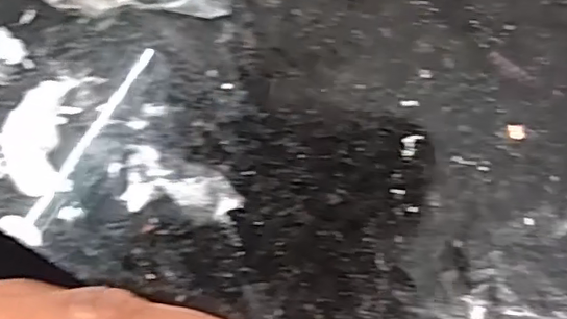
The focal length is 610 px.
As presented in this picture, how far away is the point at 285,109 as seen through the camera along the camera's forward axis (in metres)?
0.117

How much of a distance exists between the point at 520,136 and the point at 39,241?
93 mm

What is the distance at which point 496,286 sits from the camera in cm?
12.0

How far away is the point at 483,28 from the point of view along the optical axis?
0.121 meters

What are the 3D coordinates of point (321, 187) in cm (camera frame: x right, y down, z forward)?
(0.7, 0.5, 11.7)

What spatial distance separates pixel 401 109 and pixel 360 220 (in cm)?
2.3

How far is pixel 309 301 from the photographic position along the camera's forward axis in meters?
0.116

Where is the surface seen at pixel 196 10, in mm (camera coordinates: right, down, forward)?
(-17, -29, 114)

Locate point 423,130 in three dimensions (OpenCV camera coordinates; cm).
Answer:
(2.7, -0.6, 11.9)

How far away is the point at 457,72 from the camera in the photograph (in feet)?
0.393

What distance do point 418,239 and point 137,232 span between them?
5.3cm

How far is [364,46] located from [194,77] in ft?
0.110

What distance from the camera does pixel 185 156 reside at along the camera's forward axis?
0.114m

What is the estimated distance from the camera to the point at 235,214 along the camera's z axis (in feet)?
0.378

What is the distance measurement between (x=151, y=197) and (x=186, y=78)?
0.023 metres

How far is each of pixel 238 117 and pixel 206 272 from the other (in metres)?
0.029

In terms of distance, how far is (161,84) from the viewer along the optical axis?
114 mm

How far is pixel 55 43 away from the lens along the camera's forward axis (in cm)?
11.2
